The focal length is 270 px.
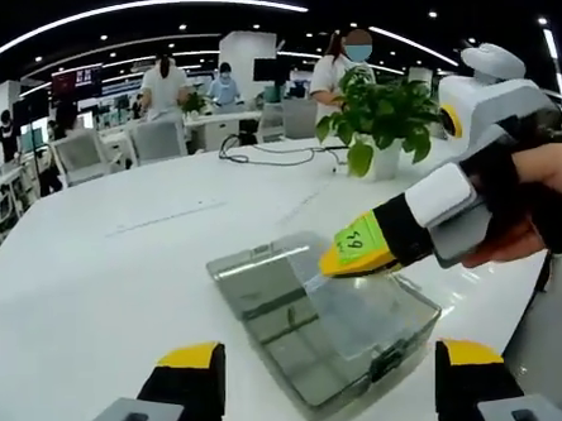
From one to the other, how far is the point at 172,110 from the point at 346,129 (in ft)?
6.296

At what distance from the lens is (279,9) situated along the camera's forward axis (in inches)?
156.14

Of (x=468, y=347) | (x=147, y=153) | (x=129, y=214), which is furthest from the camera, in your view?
(x=147, y=153)

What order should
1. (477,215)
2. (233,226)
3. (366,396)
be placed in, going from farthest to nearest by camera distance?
(233,226) > (366,396) > (477,215)

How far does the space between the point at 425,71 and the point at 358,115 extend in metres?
5.697

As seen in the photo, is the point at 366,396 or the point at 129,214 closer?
the point at 366,396

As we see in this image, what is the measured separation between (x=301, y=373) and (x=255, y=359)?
1.90 inches

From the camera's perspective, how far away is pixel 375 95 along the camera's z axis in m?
0.630

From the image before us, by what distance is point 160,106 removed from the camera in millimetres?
1994

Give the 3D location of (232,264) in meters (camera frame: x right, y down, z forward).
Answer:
(-0.063, 0.068, 0.332)

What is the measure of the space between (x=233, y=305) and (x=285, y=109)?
2.294 meters

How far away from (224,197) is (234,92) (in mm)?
3547

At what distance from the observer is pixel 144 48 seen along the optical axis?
4.602 meters

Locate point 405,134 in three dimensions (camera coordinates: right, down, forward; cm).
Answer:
(31.8, -20.5, 62.5)

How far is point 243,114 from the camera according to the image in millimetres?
2901

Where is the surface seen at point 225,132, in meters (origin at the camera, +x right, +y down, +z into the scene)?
(-0.617, -0.848, 2.788)

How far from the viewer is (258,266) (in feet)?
1.086

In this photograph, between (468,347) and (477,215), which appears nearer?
(468,347)

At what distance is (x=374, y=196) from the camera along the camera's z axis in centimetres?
60.2

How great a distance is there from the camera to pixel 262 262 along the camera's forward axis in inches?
13.29

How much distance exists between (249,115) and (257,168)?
222.0 centimetres

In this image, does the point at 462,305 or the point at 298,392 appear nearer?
the point at 298,392

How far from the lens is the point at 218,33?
460.9 cm
